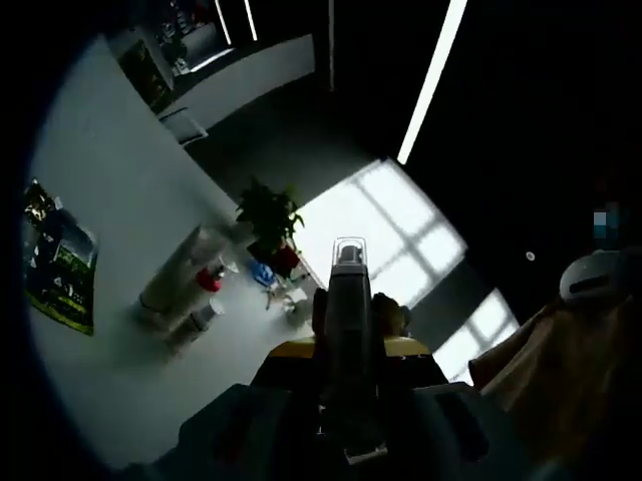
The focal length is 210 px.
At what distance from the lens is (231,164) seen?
8.065ft

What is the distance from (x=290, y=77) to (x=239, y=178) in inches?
62.16

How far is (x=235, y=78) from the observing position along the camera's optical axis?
1.689 m

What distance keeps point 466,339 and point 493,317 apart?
0.543 metres

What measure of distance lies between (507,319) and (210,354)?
345.6 centimetres

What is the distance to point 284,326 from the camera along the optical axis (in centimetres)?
78.6

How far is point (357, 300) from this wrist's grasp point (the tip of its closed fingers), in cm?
2.2

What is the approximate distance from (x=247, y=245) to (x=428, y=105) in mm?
1851

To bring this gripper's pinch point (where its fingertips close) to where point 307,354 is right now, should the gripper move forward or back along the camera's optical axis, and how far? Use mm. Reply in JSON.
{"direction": "back", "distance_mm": 34}

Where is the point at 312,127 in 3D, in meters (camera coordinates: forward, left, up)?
(2.688, 0.425, 1.689)

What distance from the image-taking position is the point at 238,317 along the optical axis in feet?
1.628

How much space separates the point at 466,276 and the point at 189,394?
2895 millimetres

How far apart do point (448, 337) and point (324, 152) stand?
2.844 metres

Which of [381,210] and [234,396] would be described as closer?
[234,396]

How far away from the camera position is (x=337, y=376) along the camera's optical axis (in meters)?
0.090

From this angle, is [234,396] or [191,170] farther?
[191,170]

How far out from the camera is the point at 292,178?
2.503 m

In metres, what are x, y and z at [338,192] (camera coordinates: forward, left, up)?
(2.541, 0.044, 0.645)

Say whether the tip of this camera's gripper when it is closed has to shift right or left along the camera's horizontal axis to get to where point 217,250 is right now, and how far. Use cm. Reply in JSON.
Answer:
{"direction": "left", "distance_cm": 15.3}

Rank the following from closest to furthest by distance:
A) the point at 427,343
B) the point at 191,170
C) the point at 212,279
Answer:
the point at 212,279 → the point at 191,170 → the point at 427,343

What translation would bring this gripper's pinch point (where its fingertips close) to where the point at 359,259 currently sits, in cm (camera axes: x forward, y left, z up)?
(4.7, -1.7, 4.0)

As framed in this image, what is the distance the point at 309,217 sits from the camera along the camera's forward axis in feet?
8.039

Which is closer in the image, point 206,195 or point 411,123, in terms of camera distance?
point 206,195

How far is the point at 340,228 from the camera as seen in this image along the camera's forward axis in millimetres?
2453

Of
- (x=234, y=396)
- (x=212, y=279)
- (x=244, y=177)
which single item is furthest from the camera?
(x=244, y=177)

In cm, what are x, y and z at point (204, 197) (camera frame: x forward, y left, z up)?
(82.2, 64.4, 22.4)

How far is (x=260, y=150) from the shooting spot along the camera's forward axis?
253.3 centimetres
